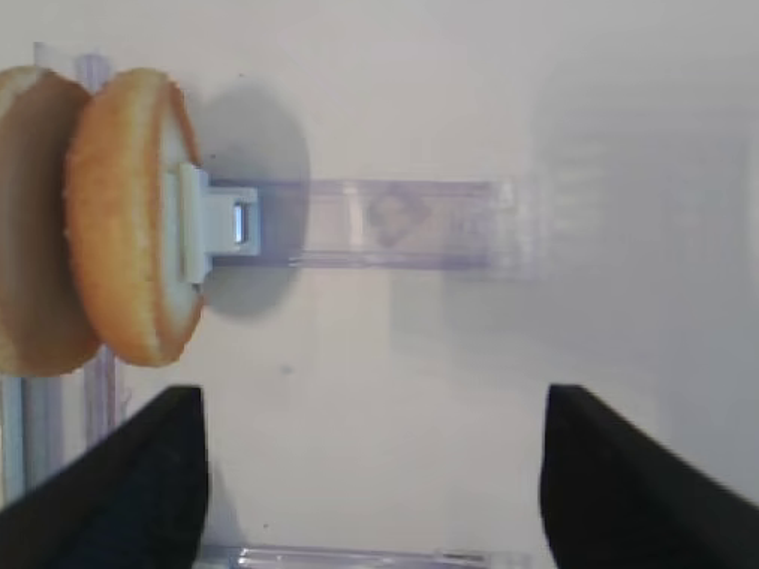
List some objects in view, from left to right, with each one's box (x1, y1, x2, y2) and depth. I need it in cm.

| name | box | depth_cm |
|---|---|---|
| bread bun | [66, 69, 202, 365] | 19.5 |
| white plastic clip | [178, 162, 260, 286] | 24.5 |

